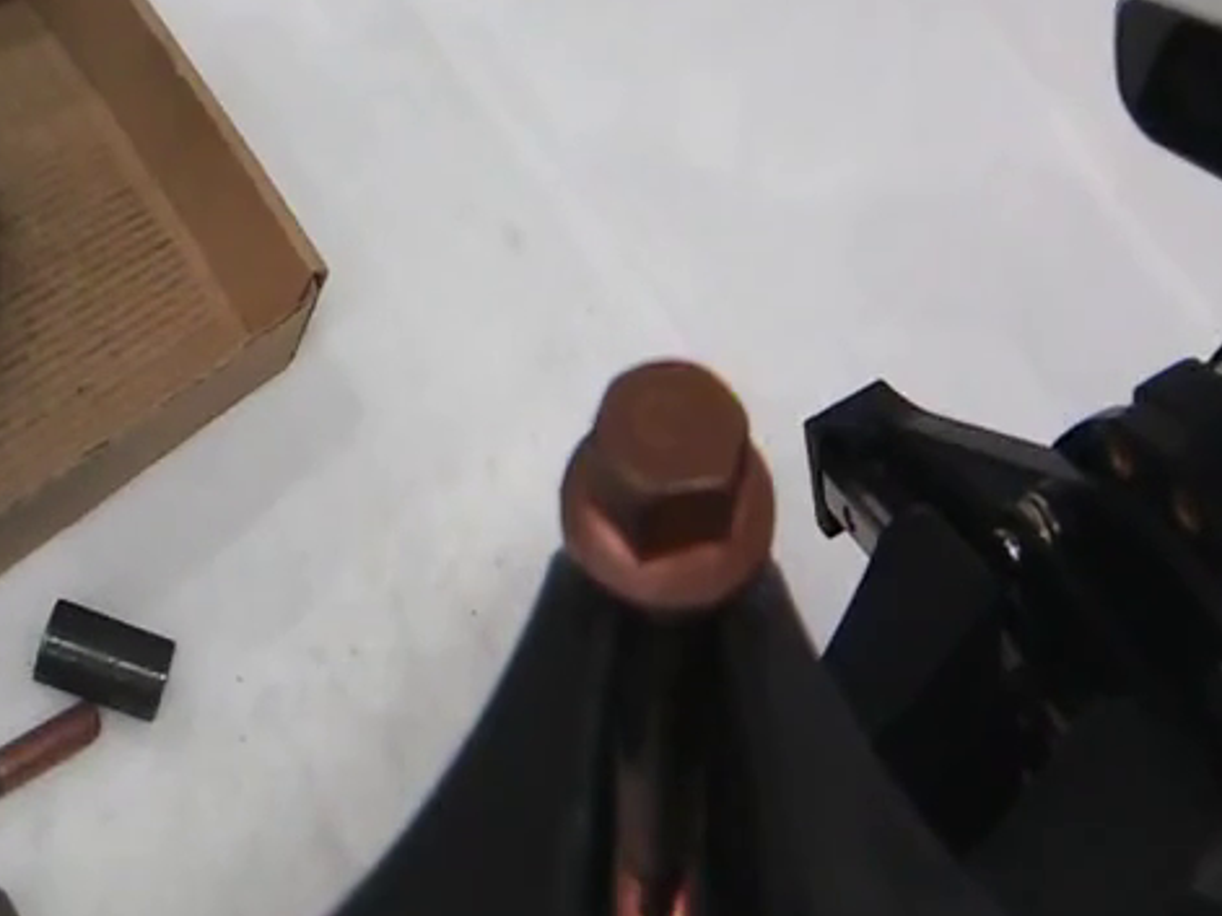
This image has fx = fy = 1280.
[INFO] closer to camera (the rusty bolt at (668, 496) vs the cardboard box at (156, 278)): the rusty bolt
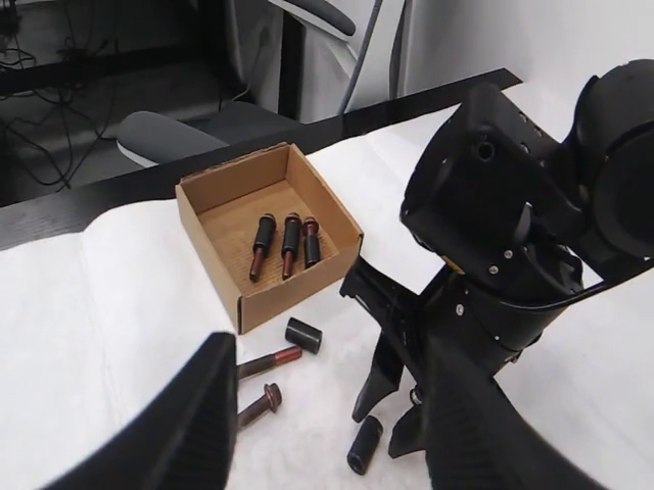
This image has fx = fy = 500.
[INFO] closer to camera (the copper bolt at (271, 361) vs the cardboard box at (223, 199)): the copper bolt
